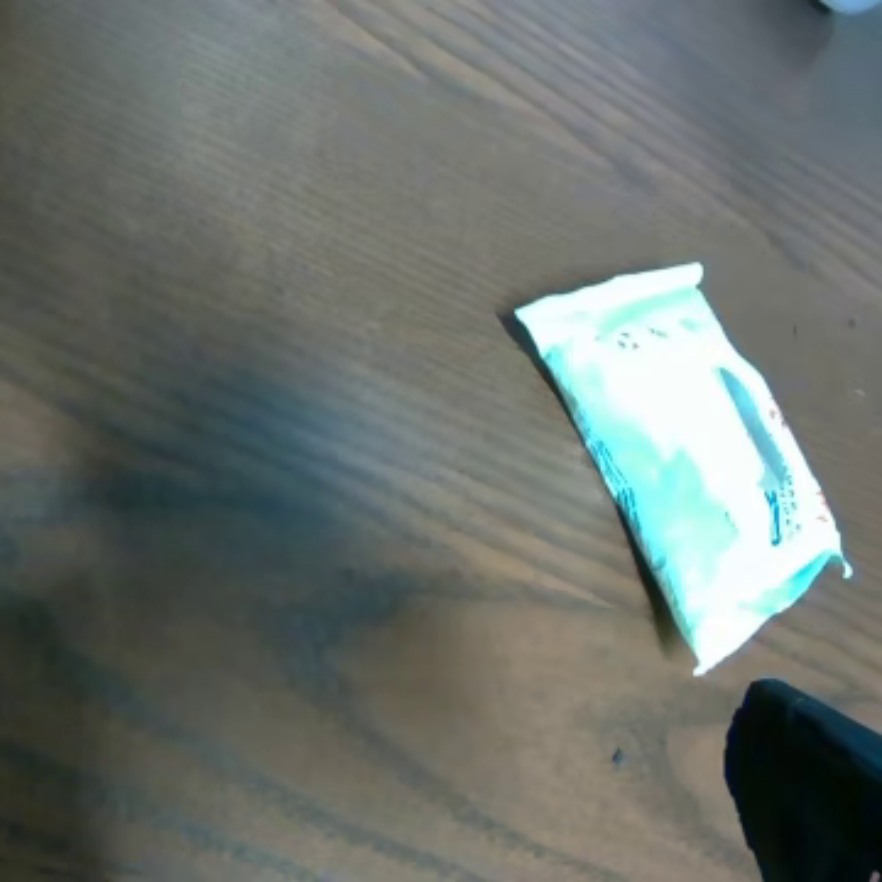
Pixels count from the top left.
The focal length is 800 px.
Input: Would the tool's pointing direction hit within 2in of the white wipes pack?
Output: No.
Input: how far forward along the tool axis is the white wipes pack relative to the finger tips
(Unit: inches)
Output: 6.0
